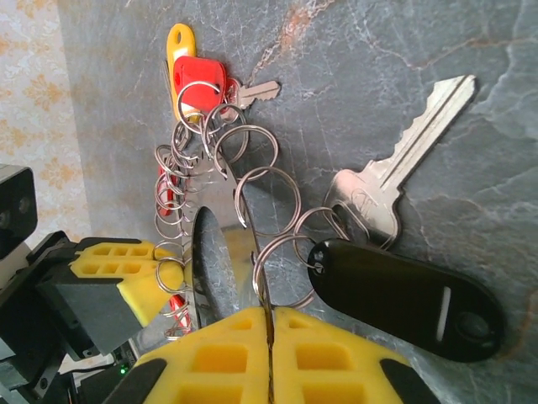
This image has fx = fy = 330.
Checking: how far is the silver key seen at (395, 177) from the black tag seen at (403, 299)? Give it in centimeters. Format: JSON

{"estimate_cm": 3.0}

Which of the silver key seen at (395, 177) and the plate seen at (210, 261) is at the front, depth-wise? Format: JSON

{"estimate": "silver key"}

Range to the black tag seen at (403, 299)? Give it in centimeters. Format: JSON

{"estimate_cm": 8.1}

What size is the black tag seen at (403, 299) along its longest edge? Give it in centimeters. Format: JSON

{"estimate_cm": 5.2}

